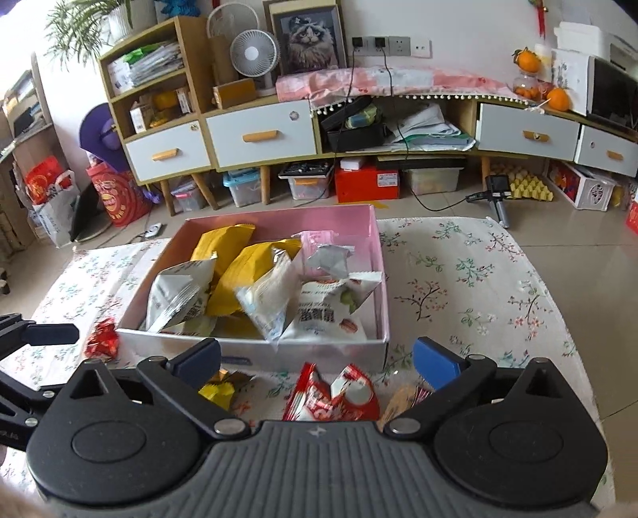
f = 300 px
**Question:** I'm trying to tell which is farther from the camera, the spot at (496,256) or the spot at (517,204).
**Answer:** That's the spot at (517,204).

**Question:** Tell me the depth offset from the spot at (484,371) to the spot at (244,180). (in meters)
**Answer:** Depth difference is 1.022 meters.

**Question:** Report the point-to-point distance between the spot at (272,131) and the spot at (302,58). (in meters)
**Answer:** About 0.372 meters, straight-line.

